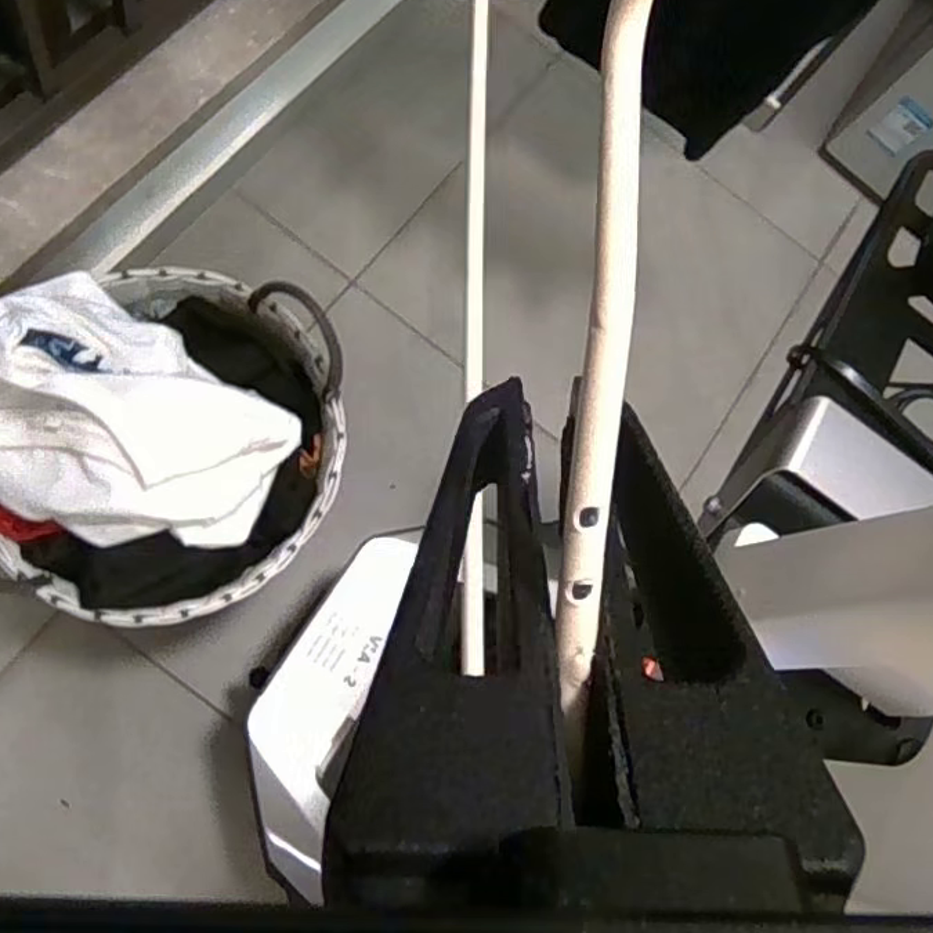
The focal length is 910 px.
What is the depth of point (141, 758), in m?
1.097
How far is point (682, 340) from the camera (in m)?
1.469
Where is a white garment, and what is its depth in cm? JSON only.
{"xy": [123, 447], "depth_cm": 78.1}
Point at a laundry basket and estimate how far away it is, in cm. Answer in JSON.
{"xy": [148, 292], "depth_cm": 93.8}
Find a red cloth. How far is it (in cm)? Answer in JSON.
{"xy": [6, 523], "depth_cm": 83.2}
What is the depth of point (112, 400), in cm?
77.9
